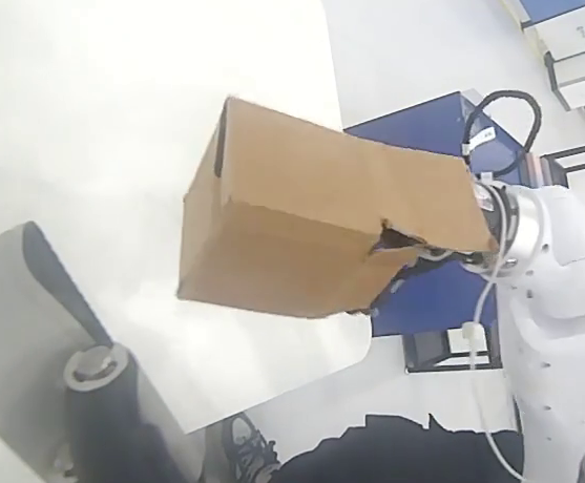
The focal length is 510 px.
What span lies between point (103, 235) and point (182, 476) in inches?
16.35

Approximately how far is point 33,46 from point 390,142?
602mm

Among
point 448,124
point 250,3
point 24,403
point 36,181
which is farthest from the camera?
point 448,124

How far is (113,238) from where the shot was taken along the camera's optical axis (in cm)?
46.8

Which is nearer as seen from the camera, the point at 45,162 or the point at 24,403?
the point at 24,403

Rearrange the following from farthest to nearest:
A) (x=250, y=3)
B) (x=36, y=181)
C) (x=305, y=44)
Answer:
(x=305, y=44) → (x=250, y=3) → (x=36, y=181)

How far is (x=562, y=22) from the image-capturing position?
5.00m

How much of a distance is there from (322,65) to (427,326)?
45.5 centimetres

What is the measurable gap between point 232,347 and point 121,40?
323 mm

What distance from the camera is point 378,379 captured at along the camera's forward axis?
2.02 m

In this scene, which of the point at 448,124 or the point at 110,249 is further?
the point at 448,124

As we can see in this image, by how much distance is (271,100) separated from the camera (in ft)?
2.20

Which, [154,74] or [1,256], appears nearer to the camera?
[1,256]

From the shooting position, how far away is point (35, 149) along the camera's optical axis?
0.43m

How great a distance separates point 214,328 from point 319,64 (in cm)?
45.0

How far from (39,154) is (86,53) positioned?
111 millimetres

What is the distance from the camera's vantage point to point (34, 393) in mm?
81

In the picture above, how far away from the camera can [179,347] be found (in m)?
0.50

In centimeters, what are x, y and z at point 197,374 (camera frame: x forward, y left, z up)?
(51.0, 8.9, -12.8)

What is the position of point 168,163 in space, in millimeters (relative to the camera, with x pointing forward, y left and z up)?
(528, 122, 78)

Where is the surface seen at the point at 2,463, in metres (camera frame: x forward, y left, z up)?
(0.375, 0.196, -0.151)

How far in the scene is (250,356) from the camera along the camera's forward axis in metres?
0.56

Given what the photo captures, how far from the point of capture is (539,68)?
5424 millimetres
